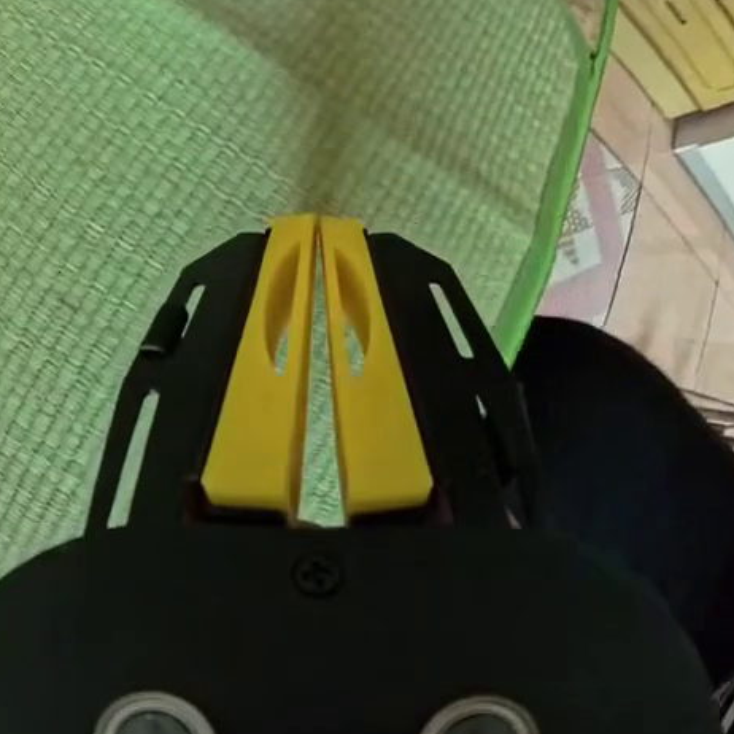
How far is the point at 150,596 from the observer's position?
2.06 inches

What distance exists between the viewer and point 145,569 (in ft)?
0.178

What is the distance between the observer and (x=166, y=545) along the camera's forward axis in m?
0.057

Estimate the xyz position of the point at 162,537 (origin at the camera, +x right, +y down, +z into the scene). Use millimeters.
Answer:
(-27, 25, 57)

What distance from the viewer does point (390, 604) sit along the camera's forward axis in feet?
0.182

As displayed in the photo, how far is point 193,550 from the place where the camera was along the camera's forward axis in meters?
0.057

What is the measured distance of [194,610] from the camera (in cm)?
5.2

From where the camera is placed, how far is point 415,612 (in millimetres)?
55

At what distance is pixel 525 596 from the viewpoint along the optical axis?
5.6cm

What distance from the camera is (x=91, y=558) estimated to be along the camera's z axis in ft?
0.176
